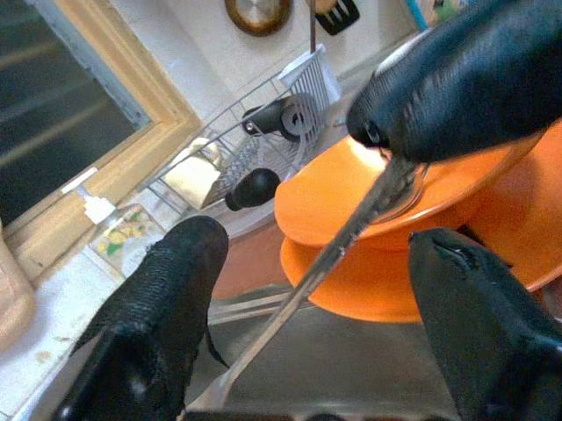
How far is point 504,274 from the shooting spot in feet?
0.231

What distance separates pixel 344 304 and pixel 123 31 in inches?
27.36

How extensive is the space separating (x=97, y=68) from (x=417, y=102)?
749 mm

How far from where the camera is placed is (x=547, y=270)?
16.6cm

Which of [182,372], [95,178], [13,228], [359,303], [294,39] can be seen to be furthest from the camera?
[294,39]

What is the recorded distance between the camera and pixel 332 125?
1.839 feet

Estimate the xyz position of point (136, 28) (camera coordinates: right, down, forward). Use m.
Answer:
(-0.291, -0.363, 0.685)

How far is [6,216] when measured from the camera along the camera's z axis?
48.1 centimetres

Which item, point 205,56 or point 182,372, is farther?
point 205,56

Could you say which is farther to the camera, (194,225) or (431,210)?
(431,210)

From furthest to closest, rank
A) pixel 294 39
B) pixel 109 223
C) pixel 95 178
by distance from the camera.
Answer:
1. pixel 294 39
2. pixel 95 178
3. pixel 109 223

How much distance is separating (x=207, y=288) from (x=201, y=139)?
1.566 feet

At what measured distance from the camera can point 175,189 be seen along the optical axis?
0.545 meters

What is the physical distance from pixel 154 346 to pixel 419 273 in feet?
0.220

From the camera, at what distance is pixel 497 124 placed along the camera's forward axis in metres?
0.077

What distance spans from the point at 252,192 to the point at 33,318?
0.973 feet

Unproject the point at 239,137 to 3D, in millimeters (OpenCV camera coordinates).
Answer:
(-103, -170, 796)

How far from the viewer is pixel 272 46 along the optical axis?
2.599ft

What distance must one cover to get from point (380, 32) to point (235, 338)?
0.664 m

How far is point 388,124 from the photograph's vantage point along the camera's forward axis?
92mm

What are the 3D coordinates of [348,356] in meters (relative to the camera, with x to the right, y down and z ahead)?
(0.053, 0.121, 0.297)

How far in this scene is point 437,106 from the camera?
77 mm

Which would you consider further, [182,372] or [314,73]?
[314,73]
